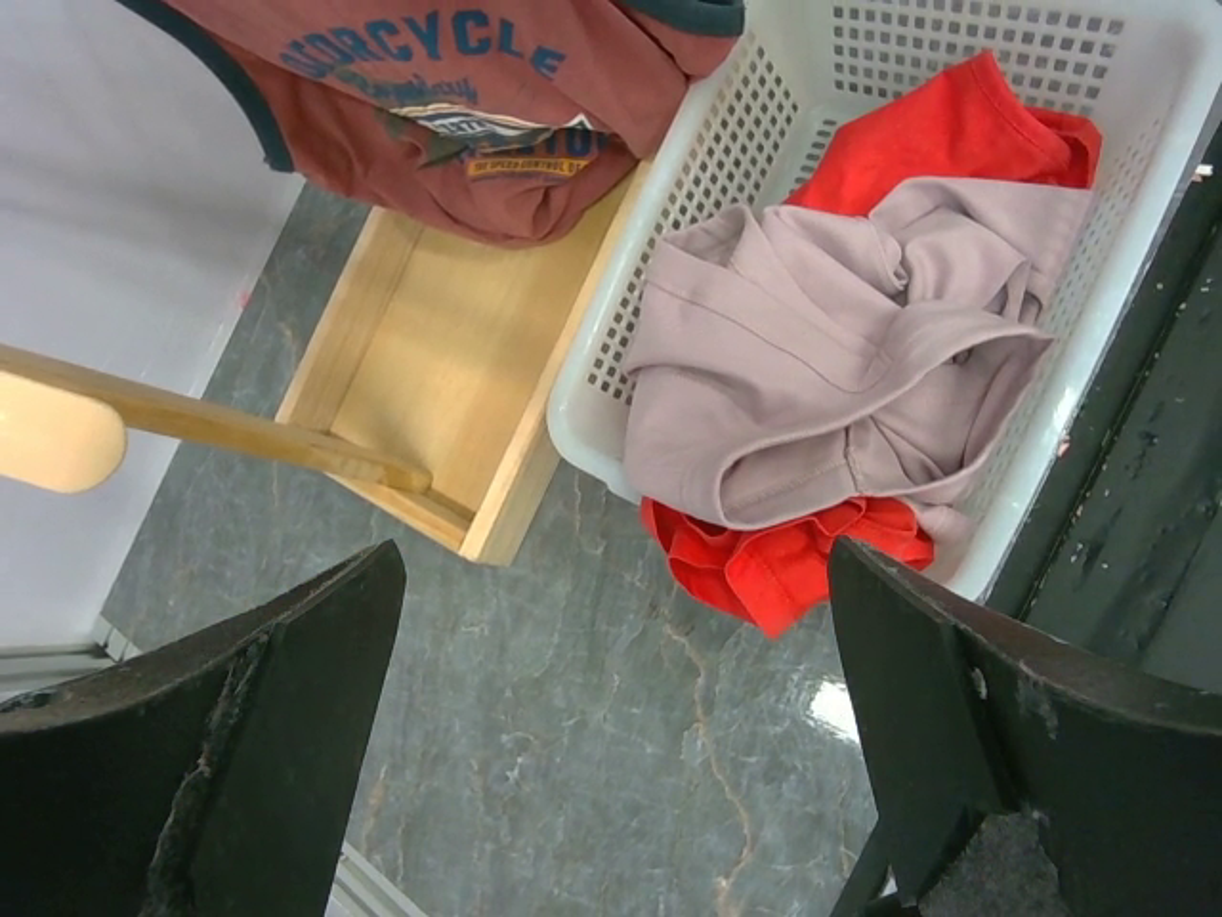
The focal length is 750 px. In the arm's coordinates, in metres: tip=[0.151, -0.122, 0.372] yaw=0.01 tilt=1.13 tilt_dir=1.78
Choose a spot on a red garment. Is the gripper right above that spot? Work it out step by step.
Red garment: at (766, 577)
Where the gripper would land: (844, 599)
Error right in the picture ≈ -0.020 m
Error up in the picture ≈ 0.007 m
Picture right, in the arm's axes = (cos(yaw), sin(yaw)) = (cos(0.01), sin(0.01)) = (1.000, 0.010)
Picture up, in the arm's axes = (-sin(yaw), cos(yaw)) = (-0.010, 1.000)
Move = error right * picture right + error up * picture up = -0.020 * (1.000, 0.010) + 0.007 * (-0.010, 1.000) = (-0.020, 0.007) m
Goal = tip + move = (0.151, -0.122) + (-0.020, 0.007) = (0.131, -0.115) m
Distance to move = sqrt((-0.020)^2 + 0.007^2) = 0.021 m
Lined up (within 0.02 m)? 0.021 >= 0.02, so no
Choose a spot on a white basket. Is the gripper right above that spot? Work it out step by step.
White basket: at (1135, 65)
Where the gripper would land: (844, 599)
Error right in the picture ≈ 0.180 m
Error up in the picture ≈ 0.276 m
Picture right, in the arm's axes = (cos(yaw), sin(yaw)) = (cos(0.01), sin(0.01)) = (1.000, 0.010)
Picture up, in the arm's axes = (-sin(yaw), cos(yaw)) = (-0.010, 1.000)
Move = error right * picture right + error up * picture up = 0.180 * (1.000, 0.010) + 0.276 * (-0.010, 1.000) = (0.177, 0.278) m
Goal = tip + move = (0.151, -0.122) + (0.177, 0.278) = (0.328, 0.156) m
Distance to move = sqrt(0.177^2 + 0.278^2) = 0.330 m
Lined up (within 0.02 m)? 0.330 >= 0.02, so no
